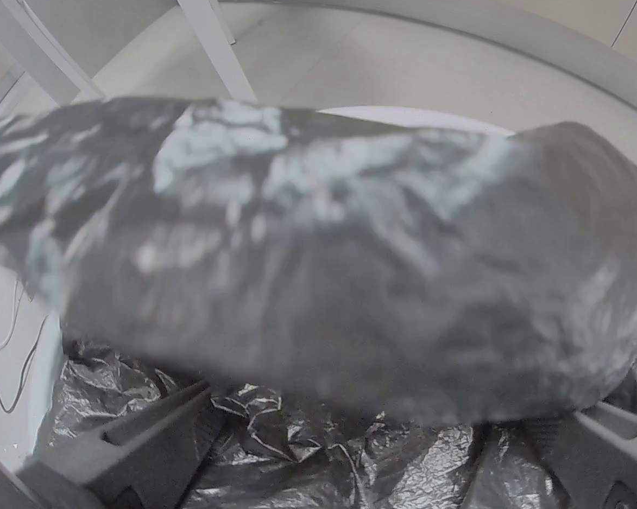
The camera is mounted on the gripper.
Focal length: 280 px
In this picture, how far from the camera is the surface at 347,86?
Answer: Approximately 41.7 cm.
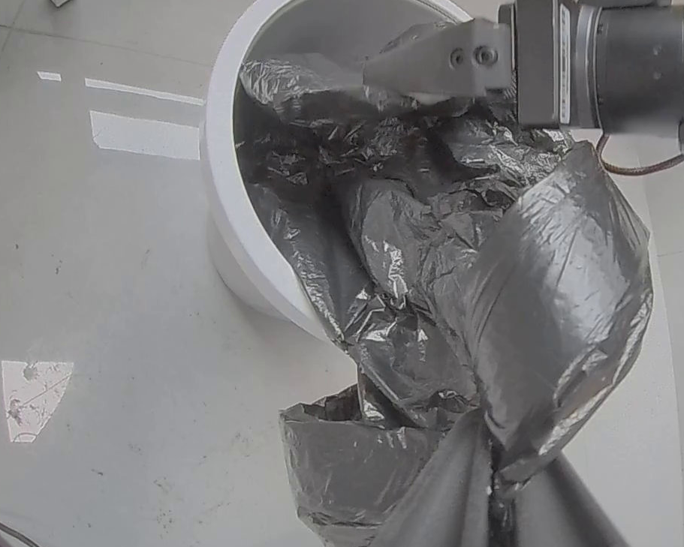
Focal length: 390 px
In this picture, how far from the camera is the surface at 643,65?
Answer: Approximately 9.5 cm.
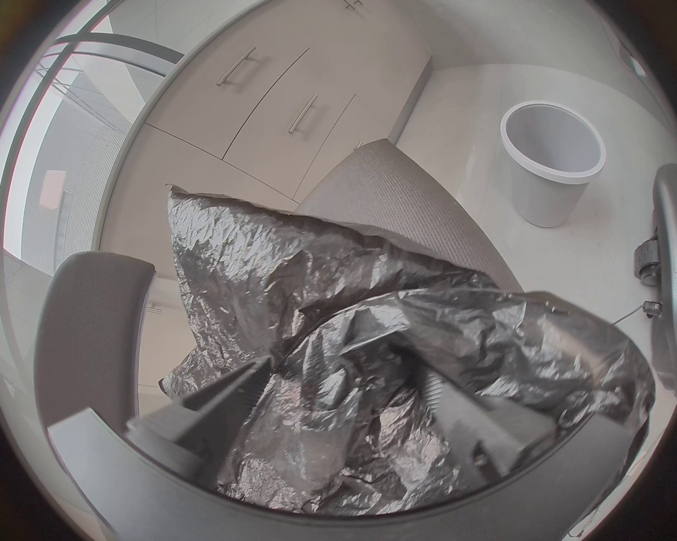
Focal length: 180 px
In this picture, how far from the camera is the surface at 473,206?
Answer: Approximately 46.8 cm.
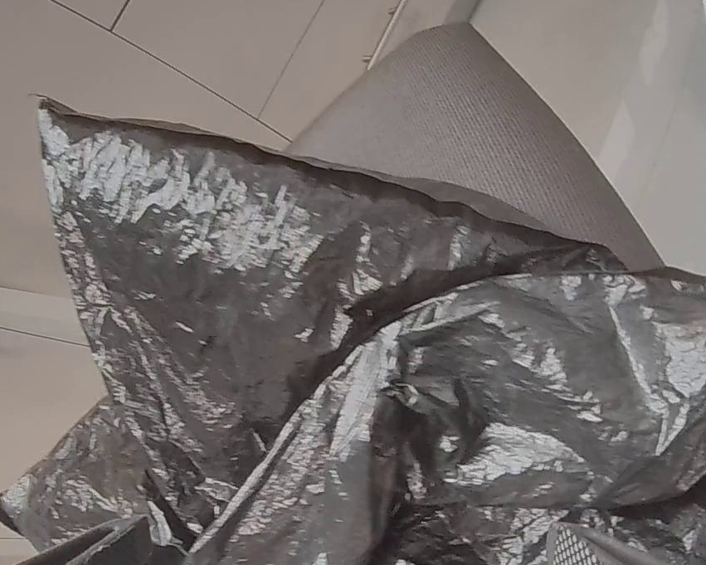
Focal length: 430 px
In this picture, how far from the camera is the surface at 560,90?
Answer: Approximately 66.4 cm.
